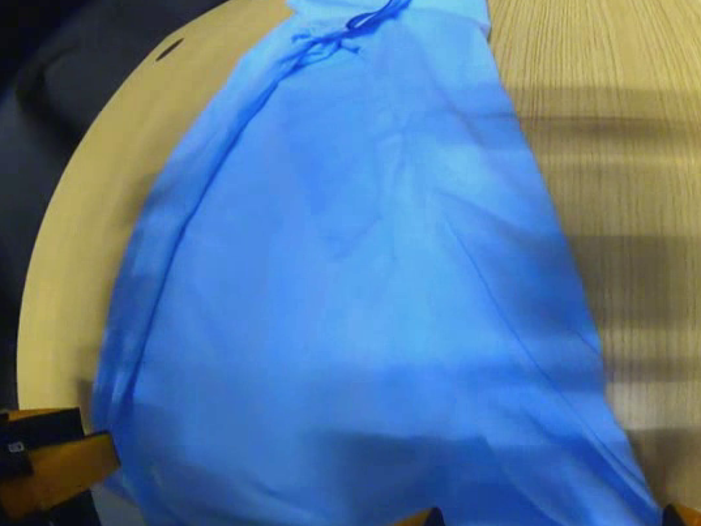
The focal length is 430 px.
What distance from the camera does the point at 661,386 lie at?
4.40 inches

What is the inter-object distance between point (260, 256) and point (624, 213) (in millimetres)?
173

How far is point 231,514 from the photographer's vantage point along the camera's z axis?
0.176 m

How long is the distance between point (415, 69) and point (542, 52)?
72mm

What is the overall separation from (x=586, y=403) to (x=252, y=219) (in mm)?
194

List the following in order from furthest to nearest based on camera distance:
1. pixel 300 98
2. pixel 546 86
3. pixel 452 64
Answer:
1. pixel 300 98
2. pixel 452 64
3. pixel 546 86

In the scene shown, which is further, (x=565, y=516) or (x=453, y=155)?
(x=453, y=155)

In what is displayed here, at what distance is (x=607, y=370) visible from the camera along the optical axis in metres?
0.124

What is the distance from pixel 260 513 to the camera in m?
0.169

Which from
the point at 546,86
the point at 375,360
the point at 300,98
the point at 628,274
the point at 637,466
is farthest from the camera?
the point at 300,98

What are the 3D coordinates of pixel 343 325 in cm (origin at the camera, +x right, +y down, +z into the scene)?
(-0.3, 2.9, 17.8)

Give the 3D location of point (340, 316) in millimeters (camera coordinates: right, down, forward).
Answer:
(-5, 25, 181)

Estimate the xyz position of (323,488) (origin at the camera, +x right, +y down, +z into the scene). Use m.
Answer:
(-0.021, 0.104, 0.158)

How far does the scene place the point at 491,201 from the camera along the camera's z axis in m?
0.169

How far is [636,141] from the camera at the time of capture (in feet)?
0.503

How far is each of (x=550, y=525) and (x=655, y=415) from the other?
0.062 m

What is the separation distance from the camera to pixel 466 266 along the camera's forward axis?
161mm

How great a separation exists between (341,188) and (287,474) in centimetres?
15.0

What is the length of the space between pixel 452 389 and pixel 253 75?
277mm

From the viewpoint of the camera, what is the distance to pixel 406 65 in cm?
23.0

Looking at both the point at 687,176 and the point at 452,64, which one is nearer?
the point at 687,176

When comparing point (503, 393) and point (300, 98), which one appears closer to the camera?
point (503, 393)

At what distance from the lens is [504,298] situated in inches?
5.88
